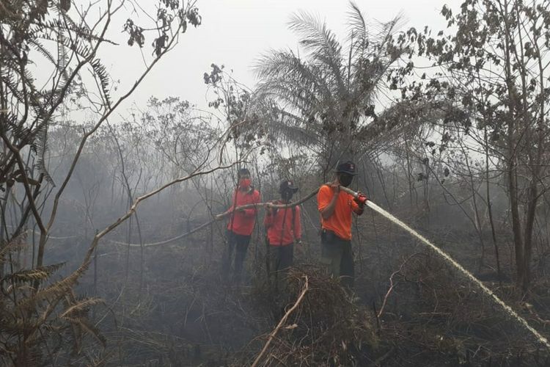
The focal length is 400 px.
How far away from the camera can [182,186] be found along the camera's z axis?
55.0 feet

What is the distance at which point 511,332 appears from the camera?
4445 mm

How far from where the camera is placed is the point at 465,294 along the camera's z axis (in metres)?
4.66

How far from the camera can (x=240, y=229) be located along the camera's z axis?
617 cm

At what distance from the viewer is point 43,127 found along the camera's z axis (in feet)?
7.27

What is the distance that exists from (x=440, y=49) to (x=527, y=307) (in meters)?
3.30

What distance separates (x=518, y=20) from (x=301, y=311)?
4.36 meters

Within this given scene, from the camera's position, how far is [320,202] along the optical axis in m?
4.44

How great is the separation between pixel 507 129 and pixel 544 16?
4.38ft

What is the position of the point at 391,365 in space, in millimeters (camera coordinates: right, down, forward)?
(1088, 1694, 3730)

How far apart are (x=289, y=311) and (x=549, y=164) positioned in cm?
416

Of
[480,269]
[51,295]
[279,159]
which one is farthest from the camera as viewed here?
[279,159]

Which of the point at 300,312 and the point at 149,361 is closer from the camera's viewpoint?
the point at 300,312

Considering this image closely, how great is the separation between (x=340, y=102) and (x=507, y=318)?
4490 millimetres

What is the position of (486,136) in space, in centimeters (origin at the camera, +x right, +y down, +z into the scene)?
(260, -58, 494)

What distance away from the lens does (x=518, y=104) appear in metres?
4.71

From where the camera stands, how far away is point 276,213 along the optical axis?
555cm

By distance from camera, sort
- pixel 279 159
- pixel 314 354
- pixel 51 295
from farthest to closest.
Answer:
pixel 279 159, pixel 314 354, pixel 51 295

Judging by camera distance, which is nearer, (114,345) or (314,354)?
(314,354)

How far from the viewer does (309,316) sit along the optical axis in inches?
138

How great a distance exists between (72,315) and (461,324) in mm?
4024

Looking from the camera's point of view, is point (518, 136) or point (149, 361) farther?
point (518, 136)

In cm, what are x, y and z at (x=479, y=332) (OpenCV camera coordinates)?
(226, 165, 443)
